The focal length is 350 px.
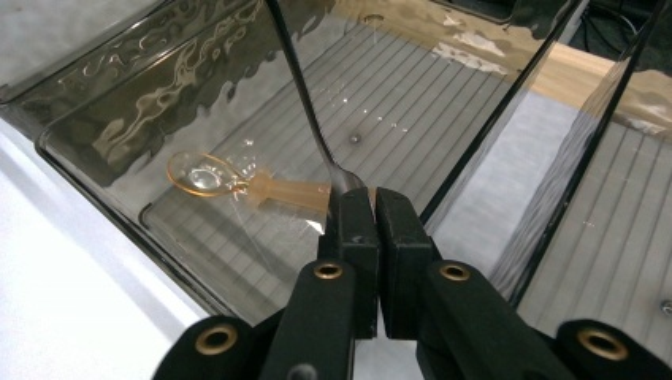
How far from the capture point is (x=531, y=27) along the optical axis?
0.23 m

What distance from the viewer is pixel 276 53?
242 millimetres

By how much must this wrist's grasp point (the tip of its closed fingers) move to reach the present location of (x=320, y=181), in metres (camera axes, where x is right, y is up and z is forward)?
(-0.018, 0.012, 0.104)

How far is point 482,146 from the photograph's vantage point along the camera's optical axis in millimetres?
150

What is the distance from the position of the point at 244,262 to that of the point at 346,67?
0.17 meters

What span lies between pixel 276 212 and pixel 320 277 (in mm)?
143

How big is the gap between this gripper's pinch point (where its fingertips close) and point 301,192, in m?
0.10

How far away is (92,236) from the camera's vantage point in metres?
0.21

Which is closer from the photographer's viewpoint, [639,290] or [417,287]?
[417,287]

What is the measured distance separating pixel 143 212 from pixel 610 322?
0.858 ft

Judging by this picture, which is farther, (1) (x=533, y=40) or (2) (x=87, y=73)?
(1) (x=533, y=40)

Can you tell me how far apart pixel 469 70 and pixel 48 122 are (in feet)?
0.88

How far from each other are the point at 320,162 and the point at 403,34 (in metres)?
0.15

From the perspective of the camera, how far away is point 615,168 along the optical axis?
0.693 feet

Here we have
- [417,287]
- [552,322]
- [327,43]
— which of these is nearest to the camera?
[417,287]

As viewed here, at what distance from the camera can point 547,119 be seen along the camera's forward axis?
23.5 cm

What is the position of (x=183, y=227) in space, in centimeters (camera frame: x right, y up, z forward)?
(-9.1, -2.2, 20.5)

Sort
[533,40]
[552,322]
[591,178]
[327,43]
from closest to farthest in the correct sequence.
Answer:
[552,322] < [591,178] < [533,40] < [327,43]

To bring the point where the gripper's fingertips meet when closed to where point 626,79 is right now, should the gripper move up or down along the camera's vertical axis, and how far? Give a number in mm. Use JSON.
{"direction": "up", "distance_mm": 55}

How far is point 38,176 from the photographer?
0.762ft

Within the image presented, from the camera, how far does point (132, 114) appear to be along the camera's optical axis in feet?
0.58

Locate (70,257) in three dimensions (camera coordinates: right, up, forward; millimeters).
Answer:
(-155, -39, 199)

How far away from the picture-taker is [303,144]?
23.2 centimetres

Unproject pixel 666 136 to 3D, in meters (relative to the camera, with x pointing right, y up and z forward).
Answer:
(0.213, 0.034, 0.220)

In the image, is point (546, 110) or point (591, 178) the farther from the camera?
point (546, 110)

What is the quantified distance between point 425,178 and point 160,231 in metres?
0.16

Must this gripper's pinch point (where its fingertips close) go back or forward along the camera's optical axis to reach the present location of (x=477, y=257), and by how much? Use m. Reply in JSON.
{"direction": "forward", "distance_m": 0.076}
